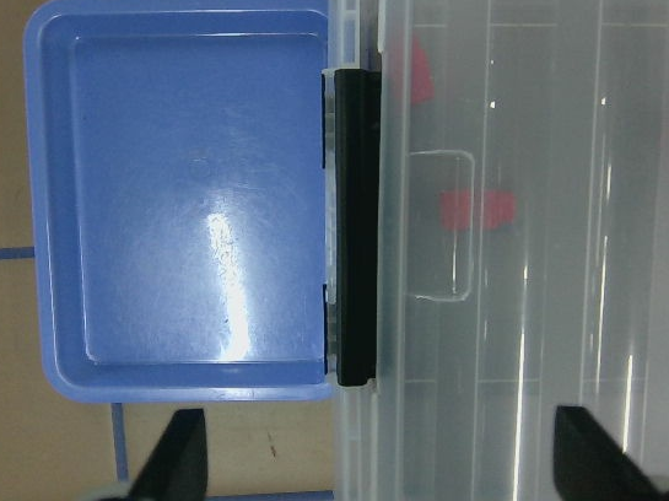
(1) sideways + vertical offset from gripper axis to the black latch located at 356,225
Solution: To line the gripper up with the black latch located at 356,225 in its own frame, it should move 0.003 m to the left and 0.031 m up.
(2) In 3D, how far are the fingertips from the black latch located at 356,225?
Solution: The black latch located at 356,225 sits 0.165 m from the gripper's fingertips.
